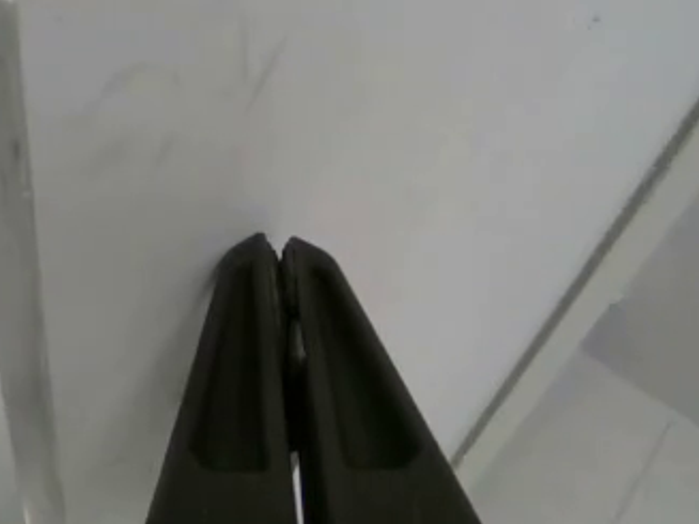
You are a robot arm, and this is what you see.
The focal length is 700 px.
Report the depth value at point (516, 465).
96.1 cm

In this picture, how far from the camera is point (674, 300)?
108.5 cm

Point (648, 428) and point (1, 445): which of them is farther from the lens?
point (648, 428)

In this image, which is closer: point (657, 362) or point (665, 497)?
point (665, 497)

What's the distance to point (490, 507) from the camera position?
91.1 cm

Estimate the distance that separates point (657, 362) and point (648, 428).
12.3 cm

